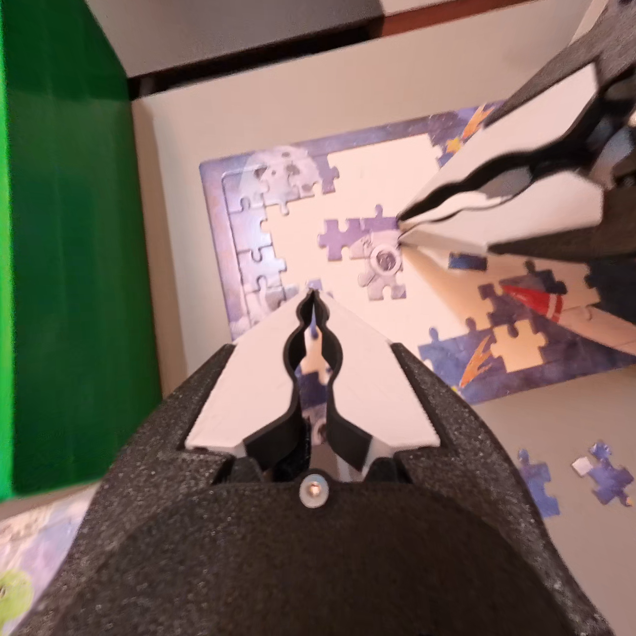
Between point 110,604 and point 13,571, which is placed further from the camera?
point 13,571

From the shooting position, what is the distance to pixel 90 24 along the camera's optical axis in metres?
0.169

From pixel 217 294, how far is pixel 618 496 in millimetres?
296

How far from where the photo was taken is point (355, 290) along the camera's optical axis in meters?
0.191

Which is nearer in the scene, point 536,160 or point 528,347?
point 536,160

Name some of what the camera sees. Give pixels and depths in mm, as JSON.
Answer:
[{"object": "green box", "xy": [69, 240], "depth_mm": 116}, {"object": "desk", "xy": [516, 430], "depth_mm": 178}]

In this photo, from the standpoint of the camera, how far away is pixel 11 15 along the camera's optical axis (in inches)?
4.13

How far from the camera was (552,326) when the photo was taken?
0.187 meters

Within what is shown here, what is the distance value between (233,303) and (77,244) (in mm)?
87

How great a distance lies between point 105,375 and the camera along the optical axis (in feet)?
0.413

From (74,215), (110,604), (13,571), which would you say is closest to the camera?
(110,604)

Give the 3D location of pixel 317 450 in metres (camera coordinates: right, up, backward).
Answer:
(0.000, -0.087, -0.175)

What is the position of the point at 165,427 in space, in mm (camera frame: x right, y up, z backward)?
(-38, -28, -67)

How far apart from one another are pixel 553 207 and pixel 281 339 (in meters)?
0.128

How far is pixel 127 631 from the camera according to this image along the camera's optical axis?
3.7 centimetres

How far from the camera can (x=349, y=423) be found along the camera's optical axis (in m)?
0.068

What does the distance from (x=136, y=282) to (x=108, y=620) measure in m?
0.172

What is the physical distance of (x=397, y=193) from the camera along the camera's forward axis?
200mm
